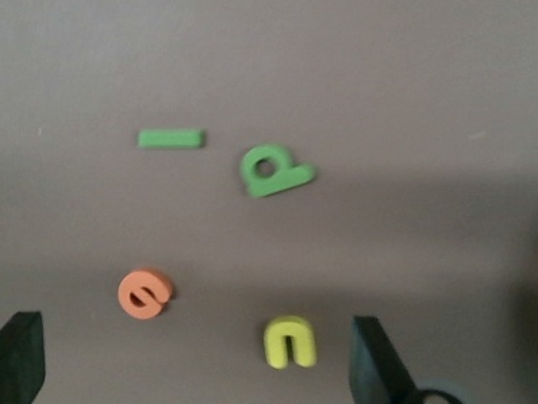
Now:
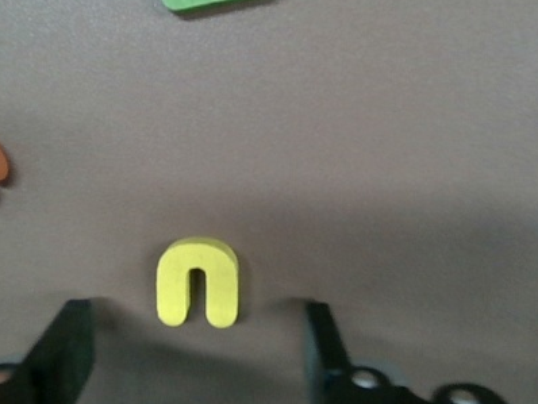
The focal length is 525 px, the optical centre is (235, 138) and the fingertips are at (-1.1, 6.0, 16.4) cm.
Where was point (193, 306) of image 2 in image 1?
[289, 356]
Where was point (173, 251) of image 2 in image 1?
[272, 326]
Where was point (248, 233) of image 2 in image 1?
[315, 311]
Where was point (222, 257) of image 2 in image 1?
[302, 327]
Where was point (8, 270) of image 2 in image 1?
[180, 347]
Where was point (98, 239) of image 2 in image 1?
[228, 325]
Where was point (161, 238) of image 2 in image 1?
[264, 319]
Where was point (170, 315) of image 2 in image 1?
[276, 362]
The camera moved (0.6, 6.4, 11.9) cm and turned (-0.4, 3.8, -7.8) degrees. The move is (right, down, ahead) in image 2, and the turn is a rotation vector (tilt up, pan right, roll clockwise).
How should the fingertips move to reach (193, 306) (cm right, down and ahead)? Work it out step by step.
Same point in image 1: (289, 356)
Lens distortion: small
Corrected for the turn = (289, 356) rotated by (0.4, -3.8, 7.8) degrees = (224, 354)
Parallax in y = 354 - 306 = 48 px
Pixels from centre = 354 - 138 = 216 px
Depth = (focal length × move down - pixels from centre × move ahead) / parallax = (525 × 6.4 - 216 × 11.9) / 48 = (3360 - 2570.4) / 48 = 789.6 / 48 = 16.4 cm
Right of the camera = (x - centre x) × depth / focal length = (193 - 235) × 16.4 / 525 = -1.3 cm
Down from the camera = (y - centre y) × depth / focal length = (306 - 138) × 16.4 / 525 = 5.2 cm
From the fingertips = (right, down, depth) - fingertips = (-1.3, 5.2, 16.4) - (-1.1, 6.0, 16.4) = (-0.2, -0.8, 0.0) cm
If I closed now, would that point be between the fingertips? yes
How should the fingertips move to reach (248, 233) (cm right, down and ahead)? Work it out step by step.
Same point in image 1: (315, 311)
Lens distortion: small
Corrected for the turn = (315, 311) rotated by (0.4, -3.8, 7.8) degrees = (256, 313)
Parallax in y = 313 - 233 = 80 px
Pixels from centre = 313 - 138 = 175 px
Depth = (focal length × move down - pixels from centre × move ahead) / parallax = (525 × 6.4 - 175 × 11.9) / 80 = (3360 - 2082.5) / 80 = 1277.5 / 80 = 16.0 cm
Right of the camera = (x - centre x) × depth / focal length = (248 - 235) × 16.0 / 525 = 0.4 cm
Down from the camera = (y - centre y) × depth / focal length = (233 - 138) × 16.0 / 525 = 2.9 cm
From the fingertips = (right, down, depth) - fingertips = (0.4, 2.9, 16.0) - (-1.1, 6.0, 16.4) = (1.5, -3.1, -0.4) cm
If I closed now, would that point be between the fingertips? no
